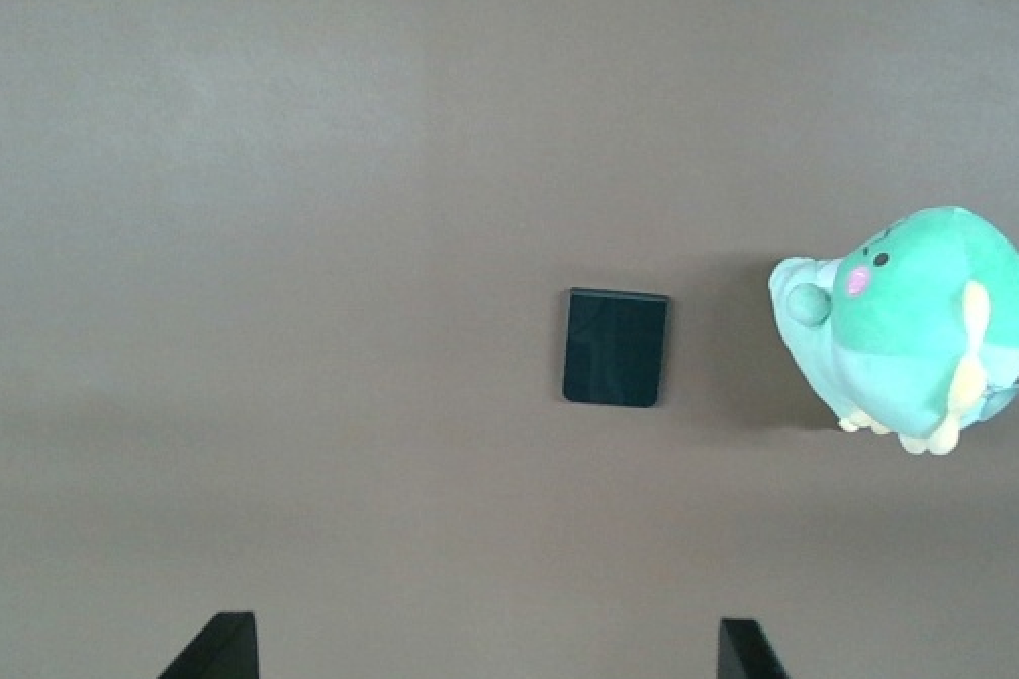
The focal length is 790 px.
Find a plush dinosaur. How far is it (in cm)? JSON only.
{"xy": [912, 330], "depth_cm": 40.2}
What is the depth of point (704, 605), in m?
0.622
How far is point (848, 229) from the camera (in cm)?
56.6
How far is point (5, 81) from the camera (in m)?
0.583
